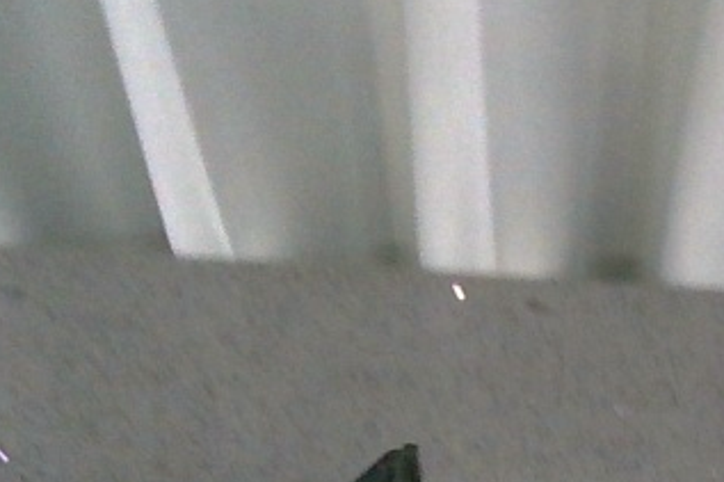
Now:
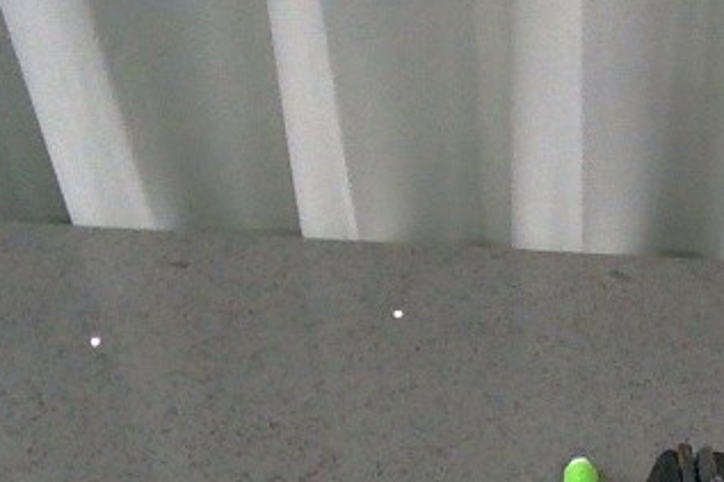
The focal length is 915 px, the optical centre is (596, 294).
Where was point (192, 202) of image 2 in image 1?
[41, 209]
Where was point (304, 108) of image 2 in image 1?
[153, 112]
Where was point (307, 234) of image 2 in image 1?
[176, 252]
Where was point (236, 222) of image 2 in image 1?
[99, 229]
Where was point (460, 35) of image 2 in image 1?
[345, 20]
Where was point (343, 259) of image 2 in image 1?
[214, 284]
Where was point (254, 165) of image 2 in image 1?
[114, 166]
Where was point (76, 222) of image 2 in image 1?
out of view
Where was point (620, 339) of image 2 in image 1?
[529, 395]
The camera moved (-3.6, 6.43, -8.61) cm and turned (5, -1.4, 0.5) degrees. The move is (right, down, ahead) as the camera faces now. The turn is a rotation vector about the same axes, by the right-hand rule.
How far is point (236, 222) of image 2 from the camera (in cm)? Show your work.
Same point in image 1: (99, 229)
Lens distortion: small
Without the rotation = (99, 229) rotated by (-5, 1.4, -0.5) degrees = (128, 313)
Disparity in x = 128 - 236 = -108 px
Pixels from centre = 128 - 596 = -468 px
Depth = (focal length * move right - pixels from centre * move ahead) / disparity = (915 * (-3.6) - (-468) * (-8.61)) / (-108) = (-3294 - 4029.48) / (-108) = -7323.48 / (-108) = 67.8 cm
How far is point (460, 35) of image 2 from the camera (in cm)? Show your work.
Same point in image 1: (345, 20)
Lens distortion: small
Without the rotation = (345, 20) rotated by (-5, 1.4, -0.5) degrees = (372, 108)
Disparity in x = 372 - 460 = -88 px
Pixels from centre = 372 - 596 = -224 px
Depth = (focal length * move right - pixels from centre * move ahead) / disparity = (915 * (-3.6) - (-224) * (-8.61)) / (-88) = (-3294 - 1928.64) / (-88) = -5222.64 / (-88) = 59.3 cm
